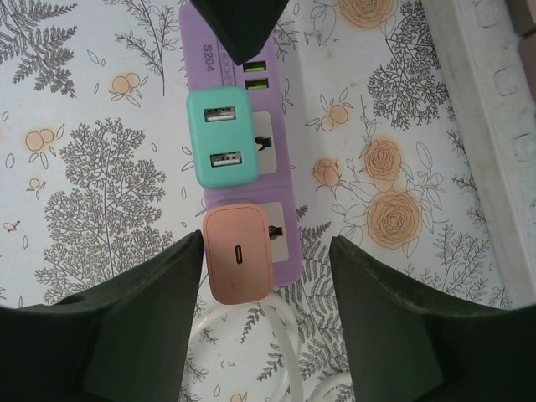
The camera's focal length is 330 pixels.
Taking the purple socket strip at x=211, y=69 as reference, the white power strip at x=475, y=39 appears on the right side in the photo.
From the camera's view, the hand is located, with respect to the teal plug at x=220, y=117, on the right.
the on-screen vertical direction for getting the teal plug at x=220, y=117 to the white power strip at x=475, y=39 is up
